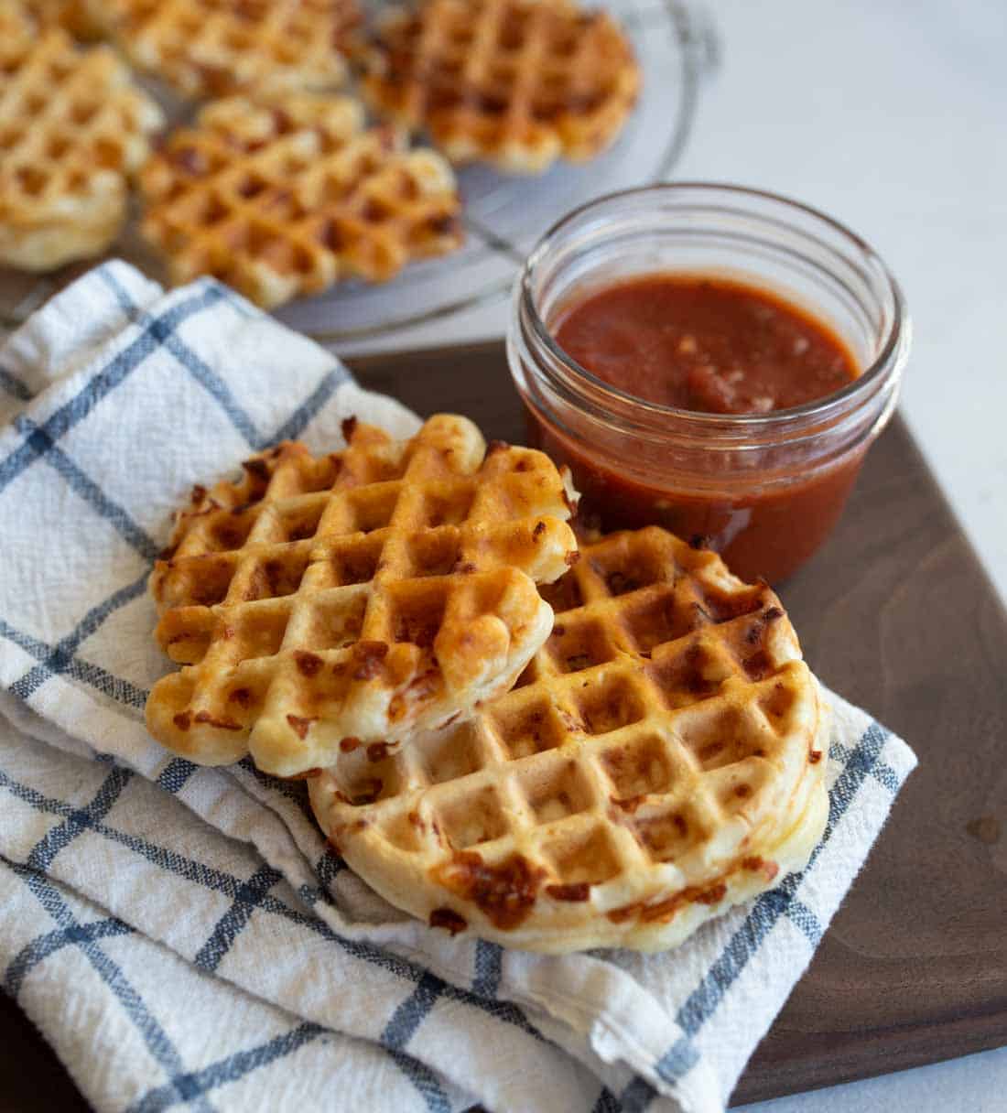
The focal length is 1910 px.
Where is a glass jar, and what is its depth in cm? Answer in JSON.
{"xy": [691, 449], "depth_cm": 35.3}
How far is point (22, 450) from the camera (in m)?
0.365
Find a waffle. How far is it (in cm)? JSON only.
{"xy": [607, 767], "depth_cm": 32.0}
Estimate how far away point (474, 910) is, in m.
0.302
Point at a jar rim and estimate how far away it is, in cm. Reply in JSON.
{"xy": [705, 417], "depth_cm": 34.5}
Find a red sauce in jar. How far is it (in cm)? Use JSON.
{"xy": [716, 379], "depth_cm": 37.2}
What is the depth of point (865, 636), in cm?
37.8
